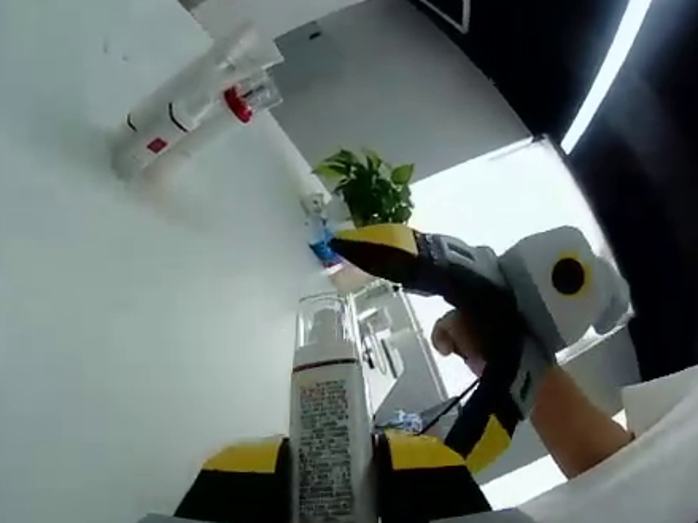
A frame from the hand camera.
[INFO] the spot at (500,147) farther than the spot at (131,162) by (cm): 222.1
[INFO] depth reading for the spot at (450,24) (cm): 270.4
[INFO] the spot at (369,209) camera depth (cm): 102.9
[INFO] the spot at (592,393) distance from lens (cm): 198.2
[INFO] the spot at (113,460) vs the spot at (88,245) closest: spot at (113,460)
